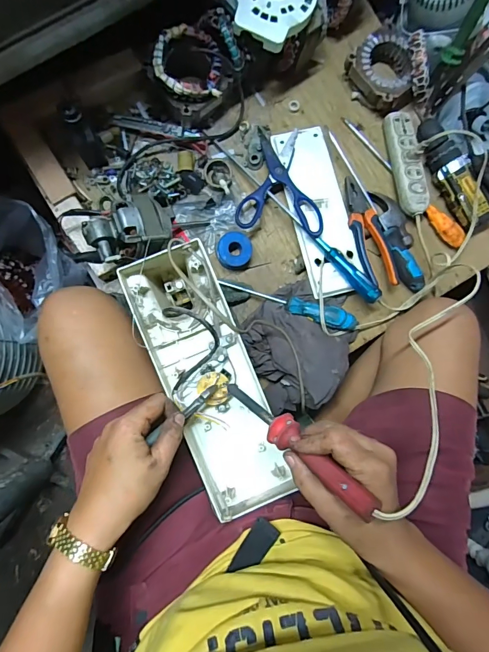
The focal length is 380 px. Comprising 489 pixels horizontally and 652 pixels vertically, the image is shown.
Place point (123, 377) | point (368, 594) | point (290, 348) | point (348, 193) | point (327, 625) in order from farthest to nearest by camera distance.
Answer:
1. point (348, 193)
2. point (290, 348)
3. point (123, 377)
4. point (368, 594)
5. point (327, 625)

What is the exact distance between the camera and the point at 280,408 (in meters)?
0.61

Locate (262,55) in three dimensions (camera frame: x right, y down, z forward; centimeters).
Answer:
(2.6, -39.6, 55.0)

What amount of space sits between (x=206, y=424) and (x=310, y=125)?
514mm

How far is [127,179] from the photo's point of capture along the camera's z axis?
591 millimetres

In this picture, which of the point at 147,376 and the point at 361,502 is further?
the point at 147,376

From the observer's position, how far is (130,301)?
0.40 metres

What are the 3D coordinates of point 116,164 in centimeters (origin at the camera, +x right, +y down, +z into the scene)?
(-20.3, -25.6, 59.5)

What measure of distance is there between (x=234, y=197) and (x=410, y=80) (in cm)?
33.5

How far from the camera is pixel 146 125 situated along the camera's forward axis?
59.0cm

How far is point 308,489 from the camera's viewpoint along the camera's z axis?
0.991 ft

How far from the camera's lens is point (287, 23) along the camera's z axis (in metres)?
0.51

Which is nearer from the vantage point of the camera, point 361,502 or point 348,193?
point 361,502

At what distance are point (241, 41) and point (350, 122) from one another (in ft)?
0.72

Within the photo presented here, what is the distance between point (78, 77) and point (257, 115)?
281 millimetres

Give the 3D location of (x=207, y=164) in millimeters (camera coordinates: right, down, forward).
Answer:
(-59, -257, 600)

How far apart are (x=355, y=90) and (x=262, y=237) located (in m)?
0.30

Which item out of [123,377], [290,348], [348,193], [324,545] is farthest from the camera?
[348,193]

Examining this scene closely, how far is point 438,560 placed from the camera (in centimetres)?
30.5

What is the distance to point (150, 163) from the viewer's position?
0.57m

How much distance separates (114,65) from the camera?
57.9 centimetres

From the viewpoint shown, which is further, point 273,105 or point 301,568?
point 273,105
